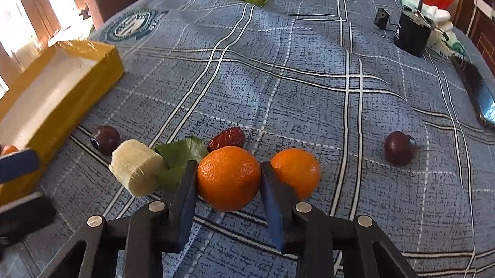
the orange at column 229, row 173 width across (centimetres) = 3.5
